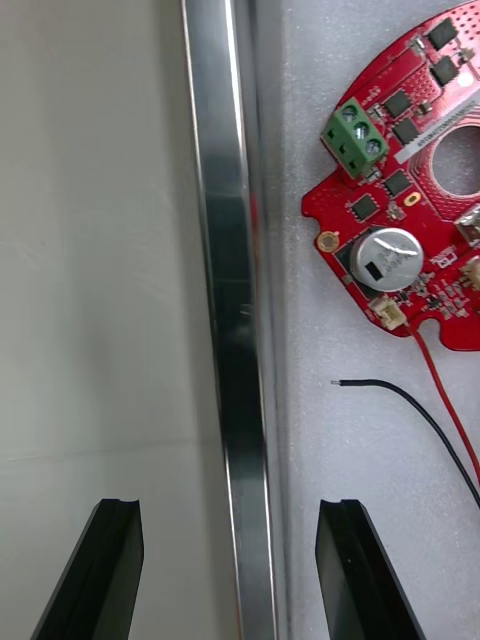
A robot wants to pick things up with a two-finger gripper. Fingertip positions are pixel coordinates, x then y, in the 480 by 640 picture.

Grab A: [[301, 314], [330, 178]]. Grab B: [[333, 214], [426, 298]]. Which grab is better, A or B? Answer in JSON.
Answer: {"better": "B", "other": "slips"}

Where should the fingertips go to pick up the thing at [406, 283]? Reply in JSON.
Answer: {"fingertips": [[363, 323], [391, 186]]}

